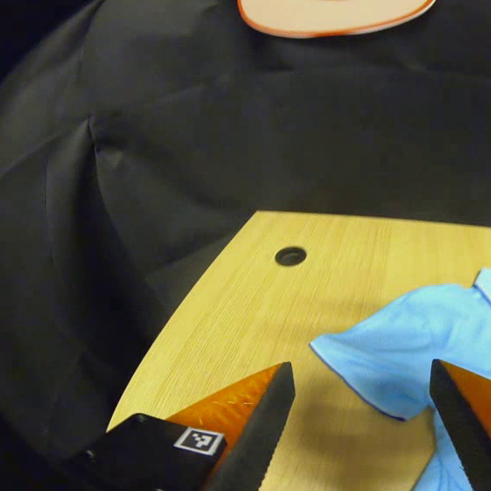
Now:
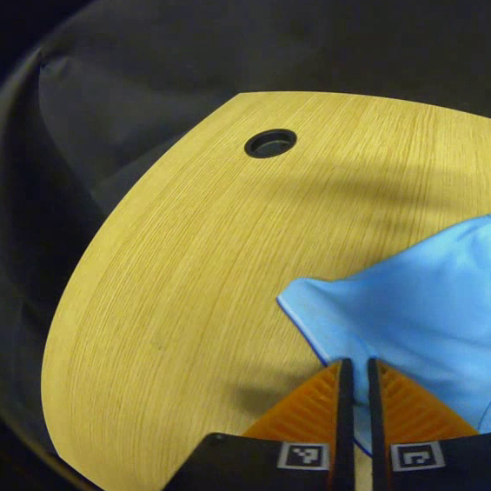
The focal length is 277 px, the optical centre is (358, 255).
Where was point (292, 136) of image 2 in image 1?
[303, 251]
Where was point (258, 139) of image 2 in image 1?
[281, 253]
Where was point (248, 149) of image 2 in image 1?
[277, 260]
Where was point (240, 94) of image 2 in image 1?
[258, 211]
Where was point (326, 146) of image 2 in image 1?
[325, 257]
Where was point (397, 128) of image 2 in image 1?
[366, 241]
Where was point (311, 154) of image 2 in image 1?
[317, 263]
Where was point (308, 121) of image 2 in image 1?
[311, 240]
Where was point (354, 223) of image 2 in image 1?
[346, 300]
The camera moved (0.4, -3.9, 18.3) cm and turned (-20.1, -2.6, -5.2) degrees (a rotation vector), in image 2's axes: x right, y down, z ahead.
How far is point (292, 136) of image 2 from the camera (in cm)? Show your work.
In image 1: (303, 251)
Lens distortion: too large to triangulate
Depth by eye: about 24.6 cm
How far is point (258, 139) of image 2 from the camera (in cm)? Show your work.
In image 1: (281, 253)
Lens distortion: too large to triangulate
Depth by eye: about 24.7 cm
